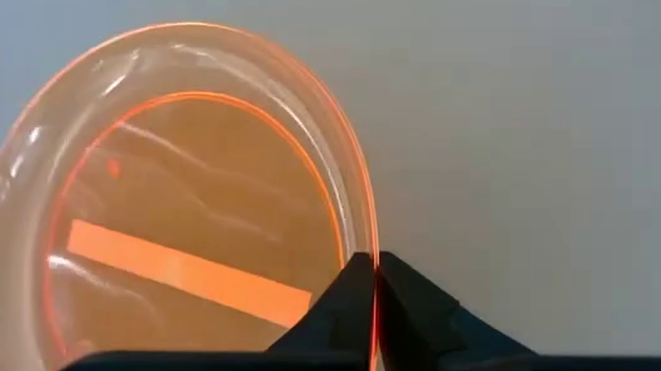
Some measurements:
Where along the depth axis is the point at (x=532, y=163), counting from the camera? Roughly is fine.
5 in
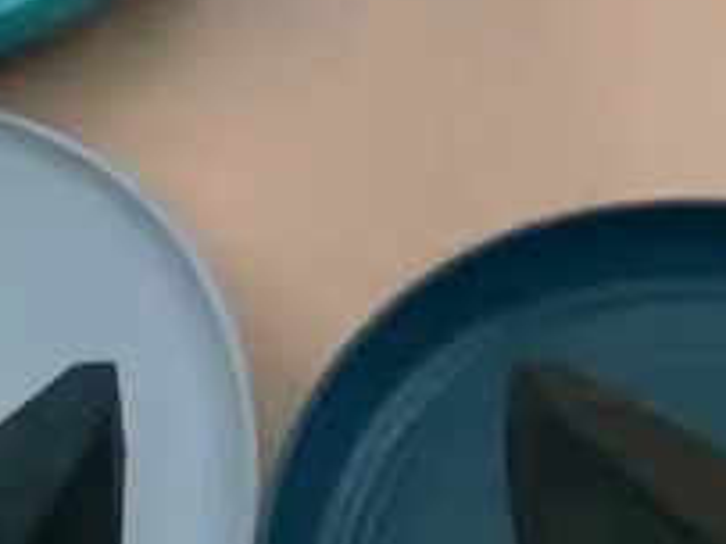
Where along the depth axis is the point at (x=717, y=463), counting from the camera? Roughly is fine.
3 in
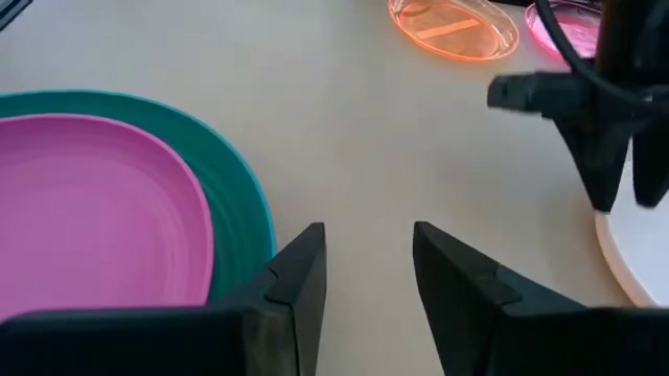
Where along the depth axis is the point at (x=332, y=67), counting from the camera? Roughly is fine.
14 in
